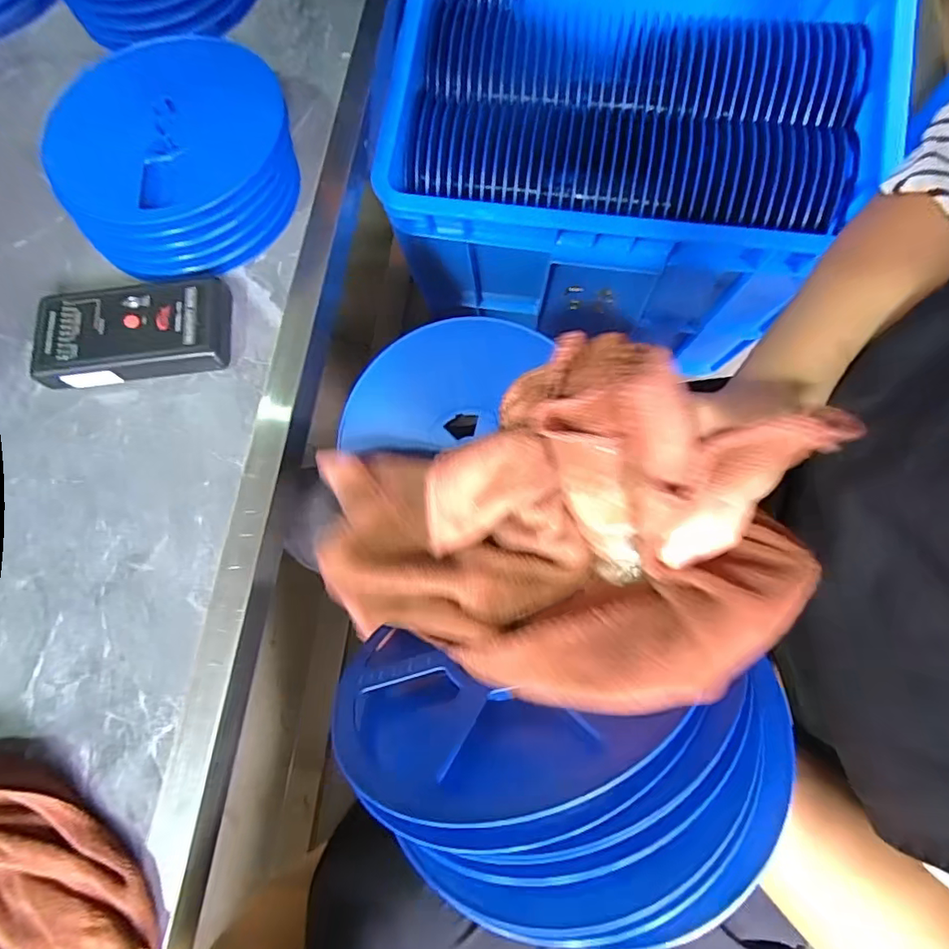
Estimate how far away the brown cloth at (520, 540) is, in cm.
22.4
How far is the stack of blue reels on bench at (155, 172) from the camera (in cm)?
41.2
